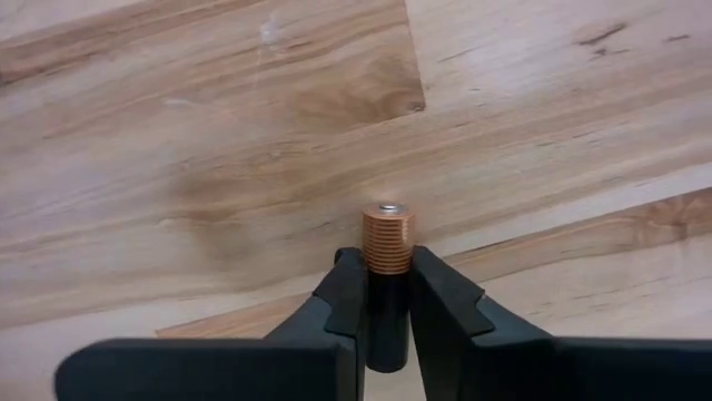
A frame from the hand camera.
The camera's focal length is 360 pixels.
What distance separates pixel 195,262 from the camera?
9.8 cm

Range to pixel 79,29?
8.0 cm

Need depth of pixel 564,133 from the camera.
9.1 cm

